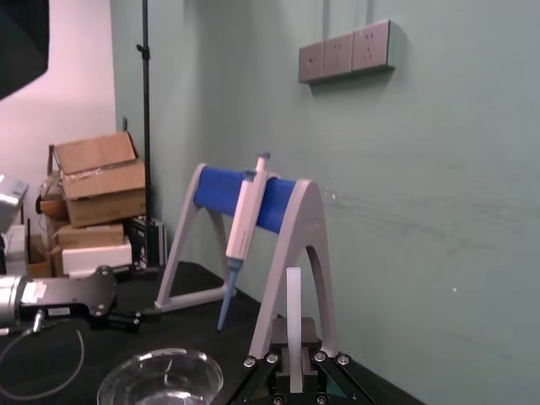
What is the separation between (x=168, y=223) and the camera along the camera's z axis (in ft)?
5.629

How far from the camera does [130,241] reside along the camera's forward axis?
1.803 m

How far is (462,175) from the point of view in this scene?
603 mm

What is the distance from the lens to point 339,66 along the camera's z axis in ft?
2.469

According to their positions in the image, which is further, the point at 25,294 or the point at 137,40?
the point at 137,40

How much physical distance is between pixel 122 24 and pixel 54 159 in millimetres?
957

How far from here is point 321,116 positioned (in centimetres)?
85.5

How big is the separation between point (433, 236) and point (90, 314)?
596 mm

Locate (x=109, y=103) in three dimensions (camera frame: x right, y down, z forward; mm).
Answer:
(-1158, -739, 2330)

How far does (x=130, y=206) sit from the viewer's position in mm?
1760

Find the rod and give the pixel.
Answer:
[293, 316]

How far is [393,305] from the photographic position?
2.414 ft

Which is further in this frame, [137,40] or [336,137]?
[137,40]

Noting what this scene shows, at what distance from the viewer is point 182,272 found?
2.649ft

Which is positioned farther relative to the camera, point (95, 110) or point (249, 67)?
point (95, 110)

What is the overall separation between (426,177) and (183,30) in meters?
1.234

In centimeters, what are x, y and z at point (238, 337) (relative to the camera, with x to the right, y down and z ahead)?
(-5.7, 21.3, 54.2)

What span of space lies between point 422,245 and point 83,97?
2.374 m
